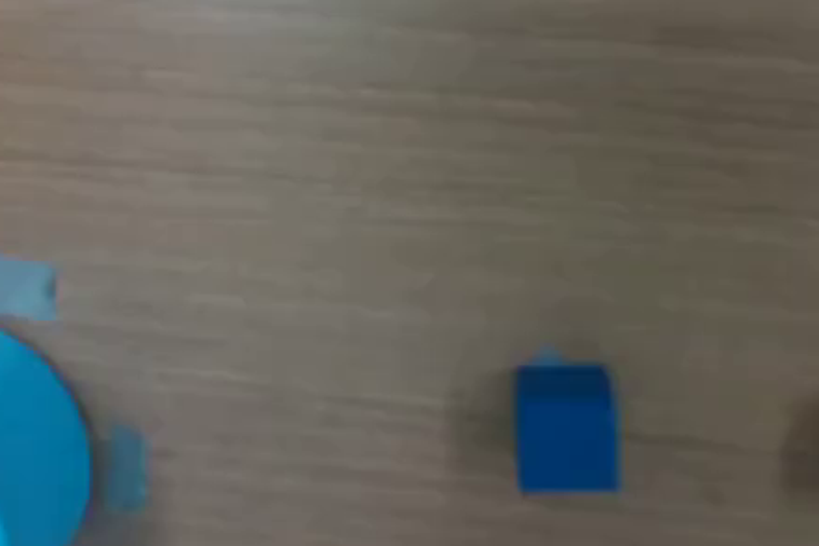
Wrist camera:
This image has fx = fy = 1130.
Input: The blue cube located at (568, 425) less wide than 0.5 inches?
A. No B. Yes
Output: A.
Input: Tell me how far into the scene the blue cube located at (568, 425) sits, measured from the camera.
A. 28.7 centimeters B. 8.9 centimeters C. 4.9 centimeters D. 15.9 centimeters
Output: A.
